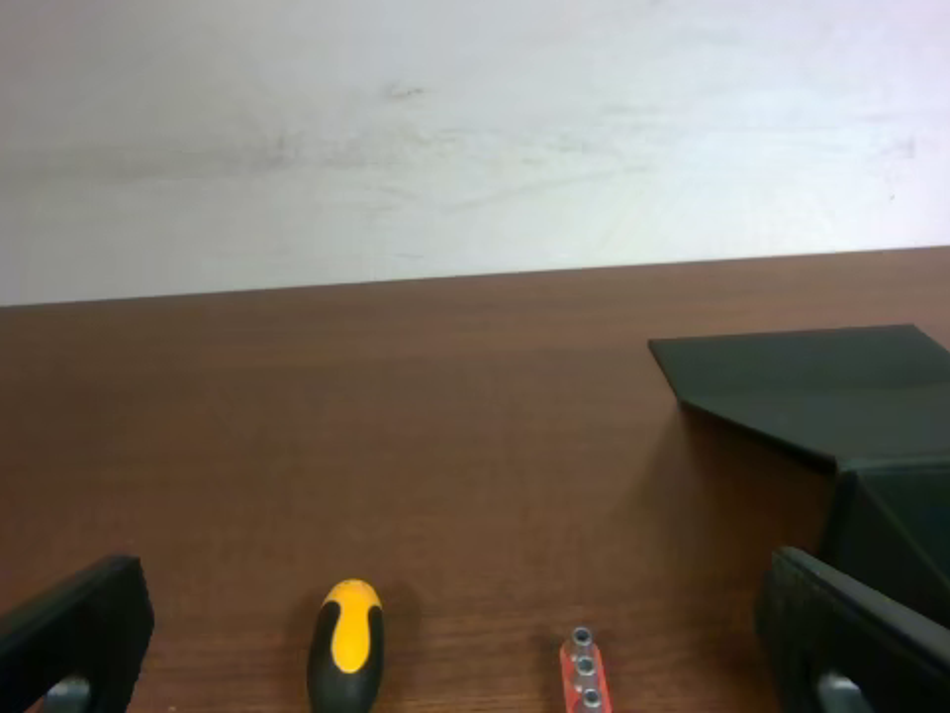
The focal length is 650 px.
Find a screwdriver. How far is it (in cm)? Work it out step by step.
Location: (347, 646)
Edge pixels: (311, 646), (382, 646)
Span in the image = 382 - 311 = 71 px
True span ≈ 2.7 cm
Depth = focal length * true span / span in the image = 650 * 2.7 / 71 = 24.7 cm
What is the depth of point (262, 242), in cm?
59.5
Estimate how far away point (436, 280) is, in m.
0.620
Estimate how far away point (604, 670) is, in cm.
26.4
